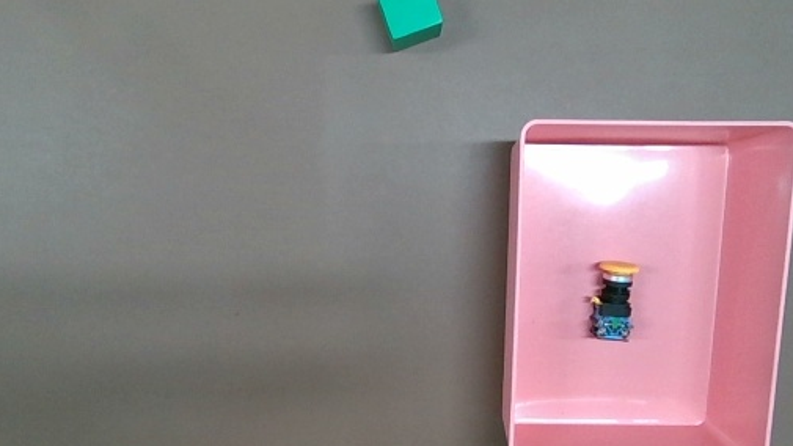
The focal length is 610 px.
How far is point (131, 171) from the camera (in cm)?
62.8
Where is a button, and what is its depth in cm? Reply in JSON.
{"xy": [616, 303], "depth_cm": 60.8}
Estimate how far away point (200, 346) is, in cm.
65.6
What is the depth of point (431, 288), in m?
0.640
